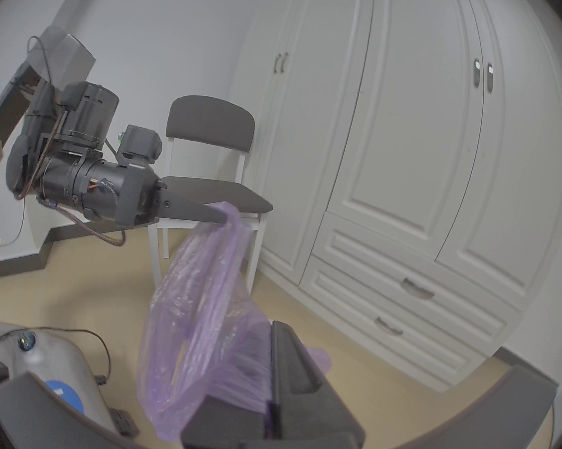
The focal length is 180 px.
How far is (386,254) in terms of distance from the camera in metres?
0.521

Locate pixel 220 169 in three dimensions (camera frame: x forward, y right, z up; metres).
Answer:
(1.041, -0.374, 0.347)

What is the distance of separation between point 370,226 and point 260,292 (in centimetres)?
55.0

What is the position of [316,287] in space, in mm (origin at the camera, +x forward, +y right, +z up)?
(712, 152, -262)

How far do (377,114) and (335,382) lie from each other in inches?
34.40

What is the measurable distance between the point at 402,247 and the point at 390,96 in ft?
1.563

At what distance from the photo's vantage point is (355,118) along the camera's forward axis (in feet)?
1.737

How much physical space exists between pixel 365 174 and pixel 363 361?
2.237 feet

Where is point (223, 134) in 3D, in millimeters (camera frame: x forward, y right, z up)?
(716, -249, 401)

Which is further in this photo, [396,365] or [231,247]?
[396,365]

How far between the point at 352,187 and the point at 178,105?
0.757 m

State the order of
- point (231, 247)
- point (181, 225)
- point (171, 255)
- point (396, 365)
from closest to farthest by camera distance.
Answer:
1. point (231, 247)
2. point (181, 225)
3. point (396, 365)
4. point (171, 255)

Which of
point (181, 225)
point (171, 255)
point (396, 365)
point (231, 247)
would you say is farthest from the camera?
point (171, 255)

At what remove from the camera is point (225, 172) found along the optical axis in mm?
1008

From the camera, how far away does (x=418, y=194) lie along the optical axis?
1.470 feet

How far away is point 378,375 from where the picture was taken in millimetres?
477

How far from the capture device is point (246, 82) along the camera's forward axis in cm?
82.0

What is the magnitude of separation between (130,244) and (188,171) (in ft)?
2.036

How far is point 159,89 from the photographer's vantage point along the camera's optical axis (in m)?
0.744

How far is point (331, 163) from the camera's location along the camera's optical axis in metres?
0.609

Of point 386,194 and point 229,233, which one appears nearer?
point 229,233

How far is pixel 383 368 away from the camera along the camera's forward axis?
50.6cm

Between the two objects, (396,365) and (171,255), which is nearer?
(396,365)
